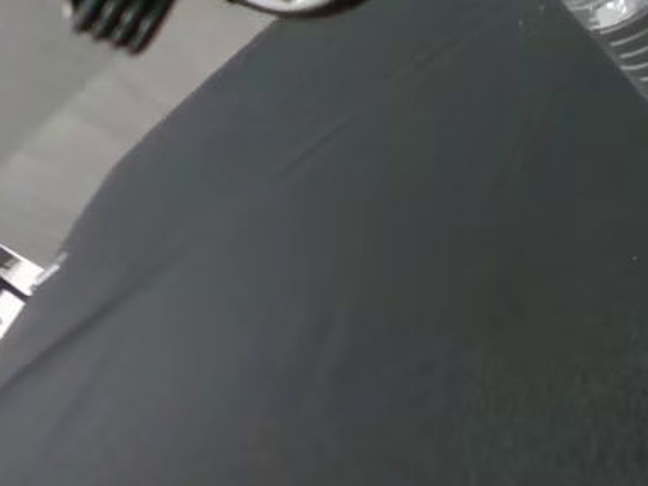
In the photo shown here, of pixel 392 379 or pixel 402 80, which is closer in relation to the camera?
pixel 392 379

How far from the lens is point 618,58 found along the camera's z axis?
0.587ft

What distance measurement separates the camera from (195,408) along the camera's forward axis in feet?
1.302

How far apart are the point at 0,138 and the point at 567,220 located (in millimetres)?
1897

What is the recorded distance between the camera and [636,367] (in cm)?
21.8

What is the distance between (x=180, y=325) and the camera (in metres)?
0.483

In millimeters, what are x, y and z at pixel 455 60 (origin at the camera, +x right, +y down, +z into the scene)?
(56, -78, 442)

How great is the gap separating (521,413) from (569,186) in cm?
8.3

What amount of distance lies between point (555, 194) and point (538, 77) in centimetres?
8.0

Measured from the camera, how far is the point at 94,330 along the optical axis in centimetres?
59.7

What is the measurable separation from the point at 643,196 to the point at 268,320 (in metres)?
0.177

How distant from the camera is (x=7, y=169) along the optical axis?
2101 mm

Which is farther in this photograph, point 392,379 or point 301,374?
point 301,374

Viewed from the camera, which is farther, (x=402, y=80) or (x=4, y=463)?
(x=4, y=463)

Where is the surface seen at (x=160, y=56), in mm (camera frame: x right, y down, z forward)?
(-276, -315, 1786)

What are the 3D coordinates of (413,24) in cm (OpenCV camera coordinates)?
(4.5, -11.0, 52.8)

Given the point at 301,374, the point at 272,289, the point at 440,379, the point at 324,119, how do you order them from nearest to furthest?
the point at 440,379 → the point at 301,374 → the point at 272,289 → the point at 324,119

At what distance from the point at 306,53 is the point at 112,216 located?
0.713 ft

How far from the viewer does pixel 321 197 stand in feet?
1.485

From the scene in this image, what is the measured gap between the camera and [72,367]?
0.577 meters

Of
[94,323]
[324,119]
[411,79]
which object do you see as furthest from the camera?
[94,323]

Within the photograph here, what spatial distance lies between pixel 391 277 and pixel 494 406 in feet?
0.332

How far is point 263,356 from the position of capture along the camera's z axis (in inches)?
14.99
